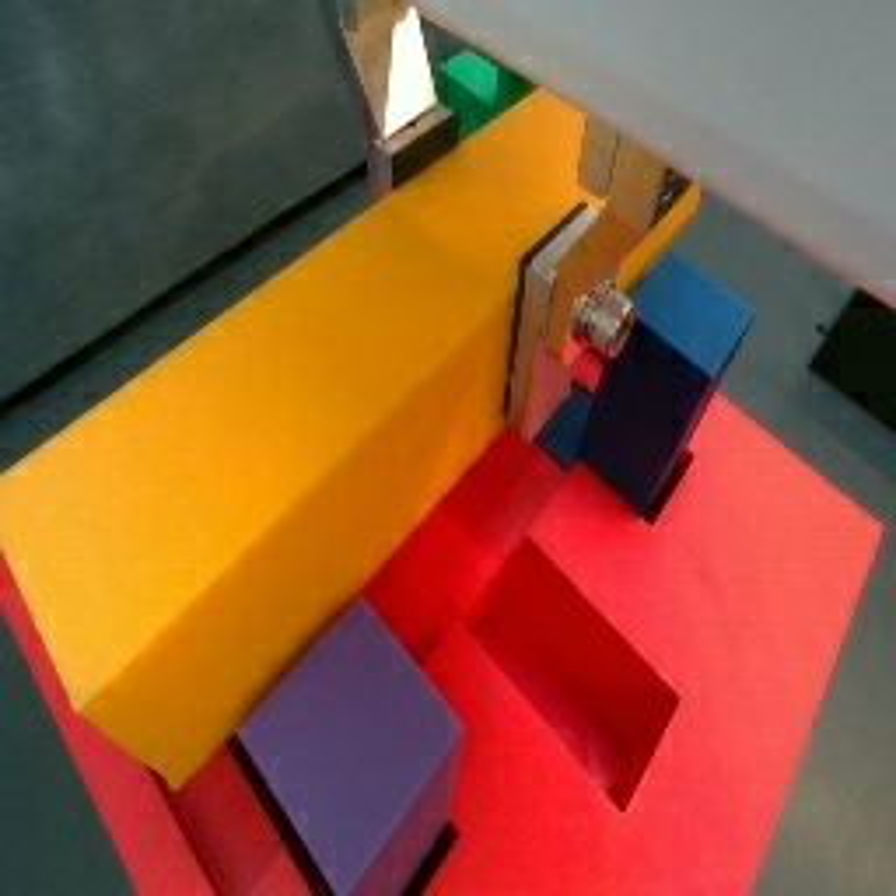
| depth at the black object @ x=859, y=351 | 288mm |
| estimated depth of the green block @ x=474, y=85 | 347mm |
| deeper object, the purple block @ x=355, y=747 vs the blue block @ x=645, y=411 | the blue block |
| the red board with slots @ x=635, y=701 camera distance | 184mm |
